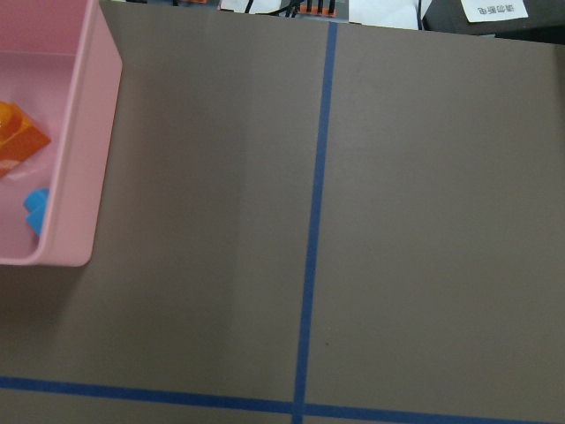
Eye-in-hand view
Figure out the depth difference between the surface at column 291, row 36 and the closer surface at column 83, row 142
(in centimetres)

10.9cm

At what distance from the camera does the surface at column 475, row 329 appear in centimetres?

38.3cm

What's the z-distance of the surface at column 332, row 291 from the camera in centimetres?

38.6cm

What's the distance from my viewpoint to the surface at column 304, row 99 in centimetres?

43.3cm

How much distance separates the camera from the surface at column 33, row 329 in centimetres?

36.8cm

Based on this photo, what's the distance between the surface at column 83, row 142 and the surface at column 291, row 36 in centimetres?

24.8cm

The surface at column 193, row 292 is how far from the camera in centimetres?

38.2cm

